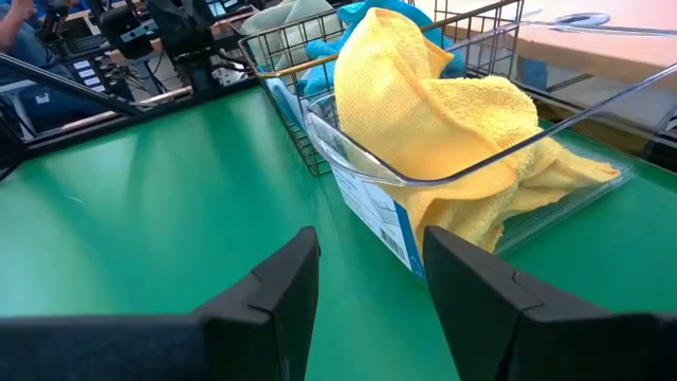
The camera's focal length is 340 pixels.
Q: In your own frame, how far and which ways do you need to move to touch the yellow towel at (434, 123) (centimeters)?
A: 4.7 cm right, then 2.2 cm up, then 11.1 cm forward
